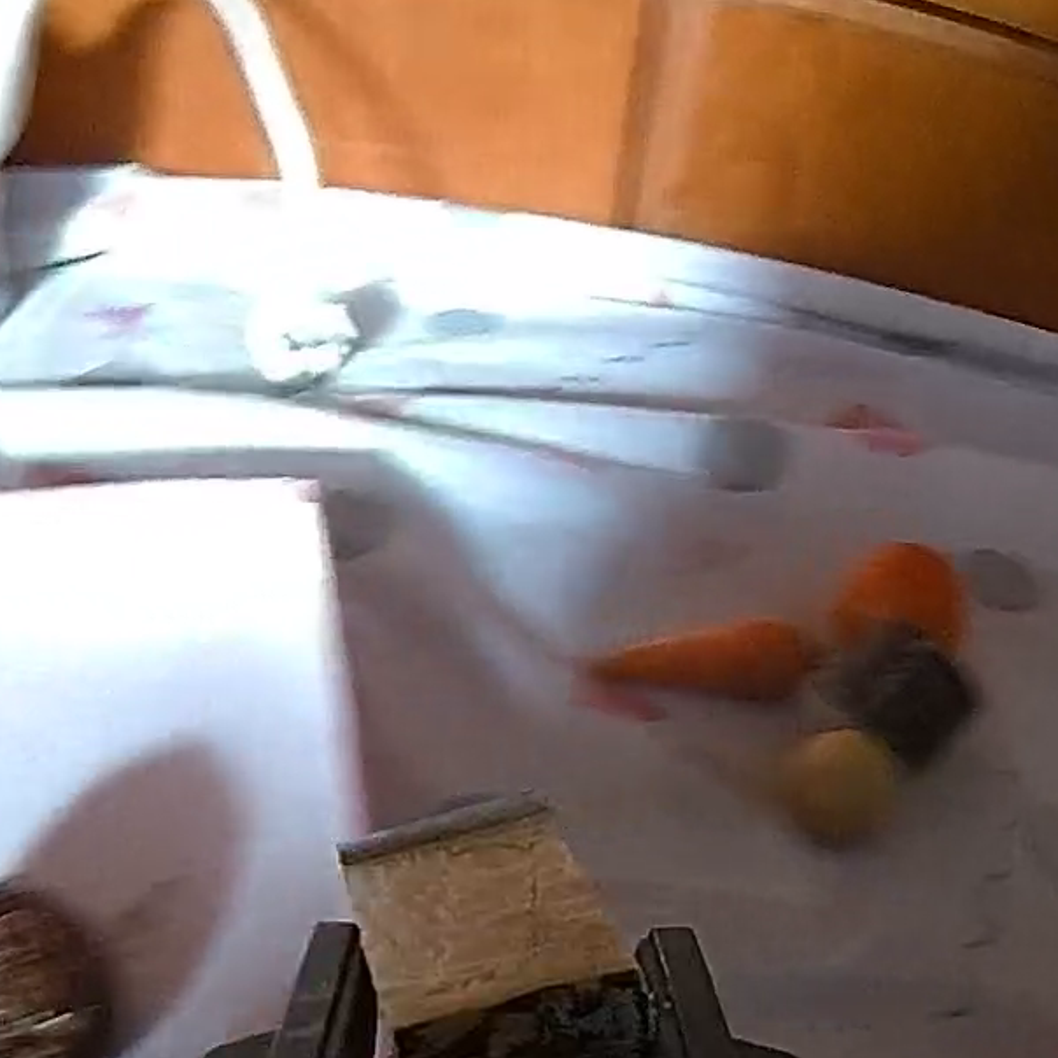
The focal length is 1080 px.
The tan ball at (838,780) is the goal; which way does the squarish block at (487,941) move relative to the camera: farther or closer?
farther

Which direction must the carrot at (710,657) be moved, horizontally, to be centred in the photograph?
left

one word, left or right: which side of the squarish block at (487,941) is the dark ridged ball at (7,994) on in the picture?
left

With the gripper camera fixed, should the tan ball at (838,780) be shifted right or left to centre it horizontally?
left

